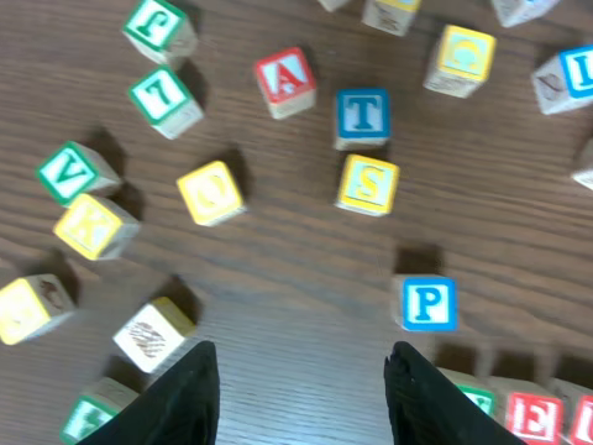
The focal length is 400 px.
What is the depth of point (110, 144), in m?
0.27
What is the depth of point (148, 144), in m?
0.27
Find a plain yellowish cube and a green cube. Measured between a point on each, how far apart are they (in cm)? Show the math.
Plain yellowish cube: pixel (31, 304), depth ~ 23.5 cm
Green cube: pixel (75, 172), depth ~ 24.0 cm
Difference in the image plane ~ 8.2 cm
Depth difference = 24.0 - 23.5 = 0.5 cm
Straight-line distance = sqrt(difference in the image plane**2 + depth difference**2) = sqrt(8.2**2 + 0.5**2) = 8.2 cm
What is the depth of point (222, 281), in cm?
26.6
